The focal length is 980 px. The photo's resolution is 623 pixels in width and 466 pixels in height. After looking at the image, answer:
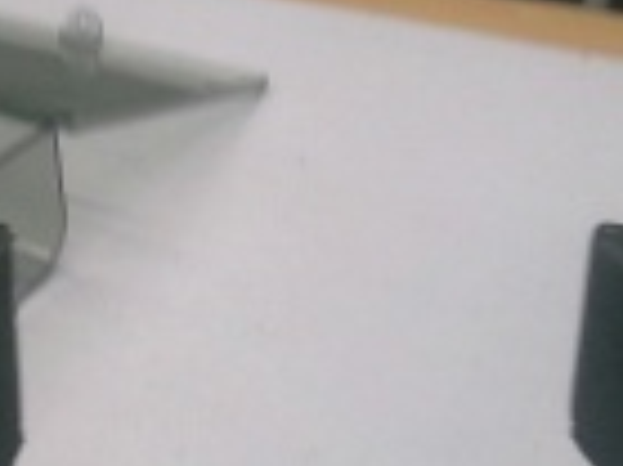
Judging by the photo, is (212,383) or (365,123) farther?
(365,123)

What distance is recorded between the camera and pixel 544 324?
27.3 cm

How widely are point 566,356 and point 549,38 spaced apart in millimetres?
235

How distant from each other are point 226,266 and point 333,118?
0.331ft

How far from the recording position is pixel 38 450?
8.79 inches

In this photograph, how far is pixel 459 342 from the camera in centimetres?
26.5

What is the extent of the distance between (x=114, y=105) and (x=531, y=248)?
14.5 cm

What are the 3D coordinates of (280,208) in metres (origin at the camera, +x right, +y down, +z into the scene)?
(-0.011, -0.008, 0.315)

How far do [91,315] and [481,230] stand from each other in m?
0.12

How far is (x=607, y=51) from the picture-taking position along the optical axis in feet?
1.47

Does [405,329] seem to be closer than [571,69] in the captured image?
Yes

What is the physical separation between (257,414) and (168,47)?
0.22 metres

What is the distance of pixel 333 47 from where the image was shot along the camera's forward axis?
425mm

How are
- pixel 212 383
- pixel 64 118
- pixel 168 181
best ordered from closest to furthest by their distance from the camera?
pixel 212 383, pixel 64 118, pixel 168 181

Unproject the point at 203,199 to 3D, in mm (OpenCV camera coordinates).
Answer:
(-36, -11, 318)

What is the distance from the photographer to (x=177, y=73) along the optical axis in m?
0.39

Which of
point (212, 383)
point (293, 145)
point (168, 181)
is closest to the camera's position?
point (212, 383)

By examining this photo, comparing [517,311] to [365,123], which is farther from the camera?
[365,123]

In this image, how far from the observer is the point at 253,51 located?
1.370 ft

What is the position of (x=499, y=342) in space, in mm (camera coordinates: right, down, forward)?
(49, 29, 266)

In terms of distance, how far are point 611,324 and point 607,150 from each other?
0.890 ft

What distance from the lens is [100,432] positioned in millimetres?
230

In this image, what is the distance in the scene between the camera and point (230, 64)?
405 mm
